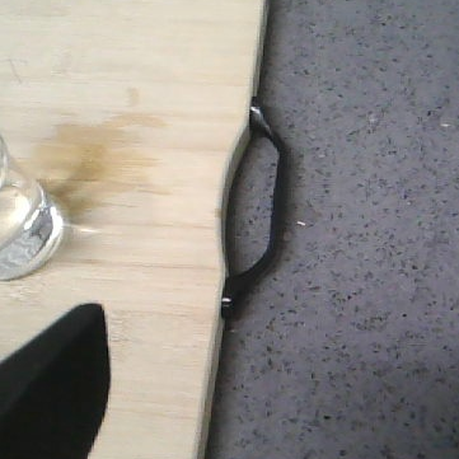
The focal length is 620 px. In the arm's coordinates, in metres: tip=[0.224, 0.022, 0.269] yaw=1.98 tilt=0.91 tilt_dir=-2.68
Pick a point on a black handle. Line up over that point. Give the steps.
Black handle: at (237, 284)
Where the gripper would land: (350, 455)
Error right in the image ≈ -0.045 m
Error up in the image ≈ 0.067 m
Image right, in the arm's axes = (cos(yaw), sin(yaw)) = (cos(1.98), sin(1.98)) = (-0.398, 0.917)
Image up, in the arm's axes = (-sin(yaw), cos(yaw)) = (-0.917, -0.398)
Move = error right · image right + error up · image up = -0.045 · (-0.398, 0.917) + 0.067 · (-0.917, -0.398) = (-0.044, -0.068) m
Target = tip + move = (0.224, 0.022) + (-0.044, -0.068) = (0.180, -0.046) m
Distance to move = √((-0.044)² + (-0.068)²) = 0.081 m
Lined up to begin with (within 0.02 m)? 0.081 ≥ 0.02, so no
